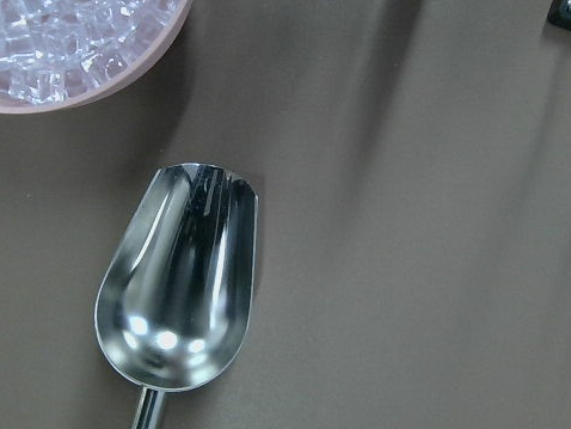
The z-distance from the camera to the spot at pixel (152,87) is thirty-eight centimetres.
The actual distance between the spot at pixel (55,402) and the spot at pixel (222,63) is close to twenty-seven centimetres.
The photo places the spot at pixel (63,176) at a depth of thirty-nine centimetres.
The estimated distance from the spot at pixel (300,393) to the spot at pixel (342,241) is eleven centimetres.
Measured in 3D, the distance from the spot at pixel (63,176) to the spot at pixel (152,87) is nine centimetres.
